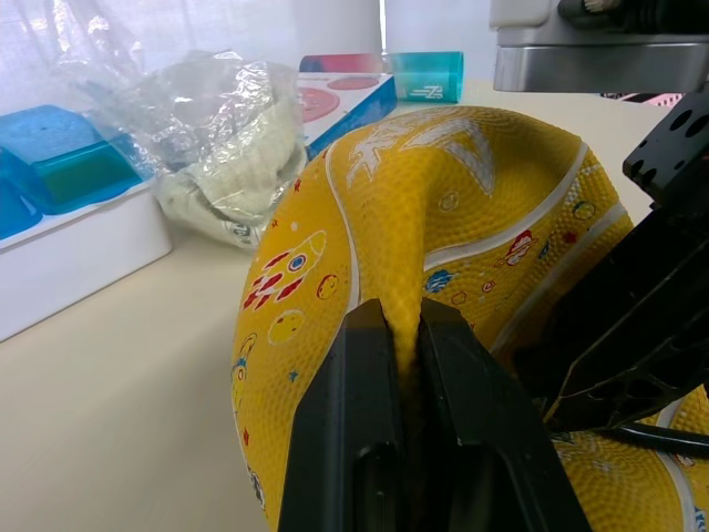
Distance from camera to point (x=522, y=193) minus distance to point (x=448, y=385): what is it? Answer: 0.056 m
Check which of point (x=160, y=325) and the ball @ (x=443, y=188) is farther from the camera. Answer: point (x=160, y=325)
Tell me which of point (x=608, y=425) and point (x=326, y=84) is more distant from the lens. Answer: point (x=326, y=84)
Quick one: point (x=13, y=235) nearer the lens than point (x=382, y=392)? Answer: no
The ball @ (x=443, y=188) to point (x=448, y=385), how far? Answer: 0.054 m
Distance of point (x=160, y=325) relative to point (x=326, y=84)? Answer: 0.354 m
